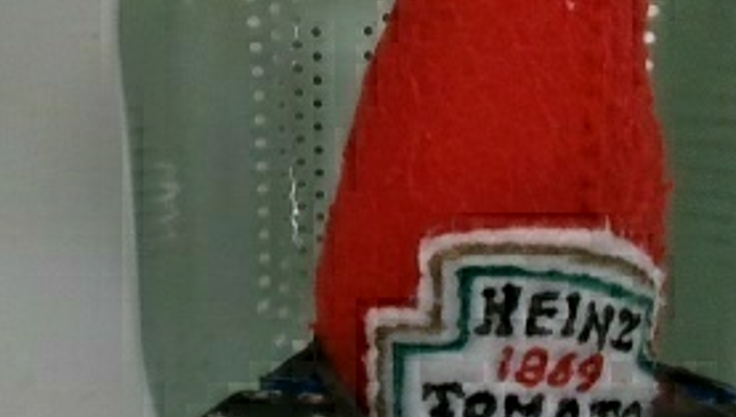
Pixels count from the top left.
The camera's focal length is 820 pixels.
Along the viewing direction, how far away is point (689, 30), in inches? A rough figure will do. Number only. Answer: 11
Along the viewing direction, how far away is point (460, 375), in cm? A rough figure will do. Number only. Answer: 15
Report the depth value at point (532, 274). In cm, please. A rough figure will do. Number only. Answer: 15
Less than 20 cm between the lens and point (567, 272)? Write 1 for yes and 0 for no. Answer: 1
